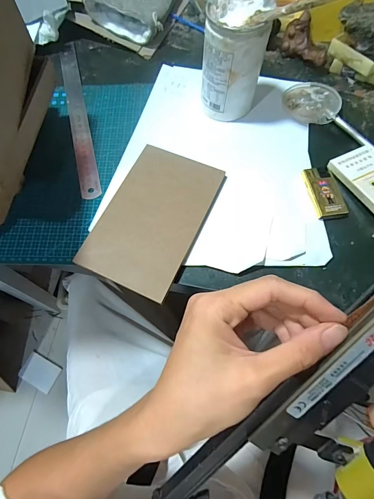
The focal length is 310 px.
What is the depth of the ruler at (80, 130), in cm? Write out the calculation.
Opposite edges: (66, 44), (92, 200)
True size ≈ 23.8 cm
Size in the image = √((92 − 66)² + (200 − 44)²) = 158 px
Distance from the camera = focal length × true size / size in the image = 310 × 23.8 / 158 = 46.7 cm
